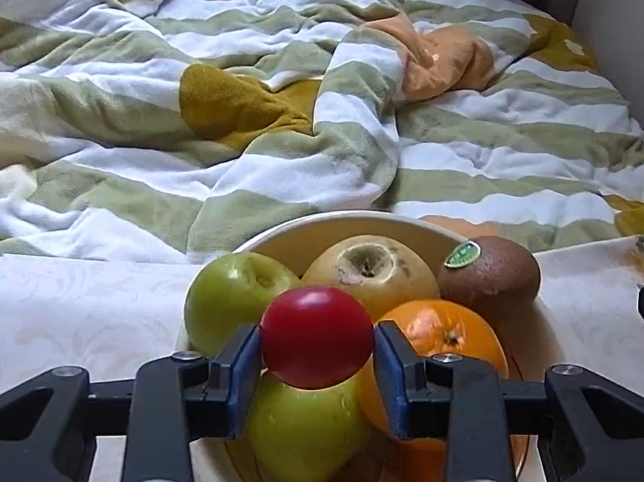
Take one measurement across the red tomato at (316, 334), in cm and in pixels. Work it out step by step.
Real span: about 2.6 cm
Opposite edges: (314, 286), (319, 388)
Apparent span = sqrt((319 - 314)^2 + (388 - 286)^2) = 102 px
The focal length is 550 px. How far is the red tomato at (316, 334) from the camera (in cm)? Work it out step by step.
Distance from the camera = focal length * real span / apparent span = 550 * 2.6 / 102 = 14.0 cm
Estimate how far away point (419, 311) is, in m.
0.189
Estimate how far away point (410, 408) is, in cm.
9.9
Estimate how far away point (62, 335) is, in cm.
24.5
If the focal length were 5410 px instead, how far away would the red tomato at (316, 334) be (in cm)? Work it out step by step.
Distance from the camera = focal length * real span / apparent span = 5410 * 2.6 / 102 = 137.9 cm
